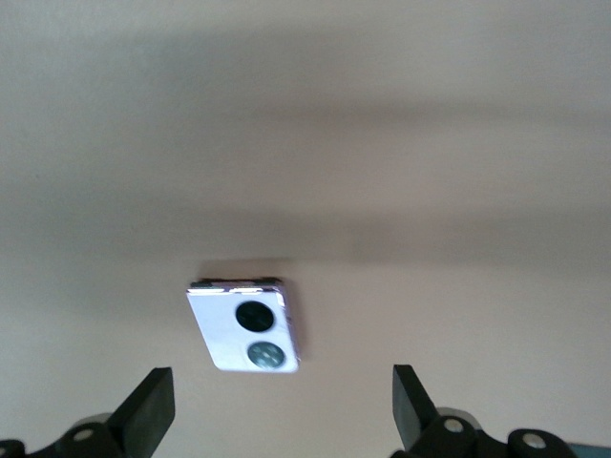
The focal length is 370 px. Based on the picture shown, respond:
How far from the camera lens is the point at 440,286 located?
0.252 meters

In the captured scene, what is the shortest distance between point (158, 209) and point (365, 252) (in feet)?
0.480

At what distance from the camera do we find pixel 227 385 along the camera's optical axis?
0.346 metres

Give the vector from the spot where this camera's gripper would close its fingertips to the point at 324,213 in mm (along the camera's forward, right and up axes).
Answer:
(74, 20, 75)

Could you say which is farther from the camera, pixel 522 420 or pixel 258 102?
pixel 522 420

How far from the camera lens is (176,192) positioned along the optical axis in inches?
9.77

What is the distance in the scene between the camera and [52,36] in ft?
0.682

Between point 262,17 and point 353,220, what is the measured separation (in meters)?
0.125

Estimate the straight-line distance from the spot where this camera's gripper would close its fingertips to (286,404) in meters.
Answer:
0.206

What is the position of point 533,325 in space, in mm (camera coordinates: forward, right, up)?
(256, 157, -65)

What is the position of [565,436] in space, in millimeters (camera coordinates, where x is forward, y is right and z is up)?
(307, 215, -170)

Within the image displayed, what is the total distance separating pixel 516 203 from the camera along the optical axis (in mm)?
215

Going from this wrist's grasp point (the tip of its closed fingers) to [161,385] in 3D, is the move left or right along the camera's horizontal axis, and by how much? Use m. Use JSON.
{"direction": "left", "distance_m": 0.045}

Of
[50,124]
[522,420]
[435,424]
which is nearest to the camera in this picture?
[435,424]

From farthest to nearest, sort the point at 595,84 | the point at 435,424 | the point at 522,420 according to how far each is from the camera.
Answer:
the point at 522,420, the point at 595,84, the point at 435,424

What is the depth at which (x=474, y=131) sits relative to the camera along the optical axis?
0.650ft

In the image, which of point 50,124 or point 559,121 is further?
point 50,124

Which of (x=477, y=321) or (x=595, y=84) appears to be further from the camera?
(x=477, y=321)

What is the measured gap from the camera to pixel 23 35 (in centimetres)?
21.1

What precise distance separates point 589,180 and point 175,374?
35.8cm

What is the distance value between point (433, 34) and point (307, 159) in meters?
0.092

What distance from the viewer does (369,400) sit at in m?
0.324

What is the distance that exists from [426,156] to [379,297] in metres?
0.106

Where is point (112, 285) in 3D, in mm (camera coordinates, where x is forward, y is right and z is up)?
(303, -162, -43)

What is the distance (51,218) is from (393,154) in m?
0.254

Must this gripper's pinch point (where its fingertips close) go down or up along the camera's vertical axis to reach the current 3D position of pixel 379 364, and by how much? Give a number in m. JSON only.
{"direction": "down", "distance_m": 0.045}

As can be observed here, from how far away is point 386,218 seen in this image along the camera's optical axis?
0.233 meters
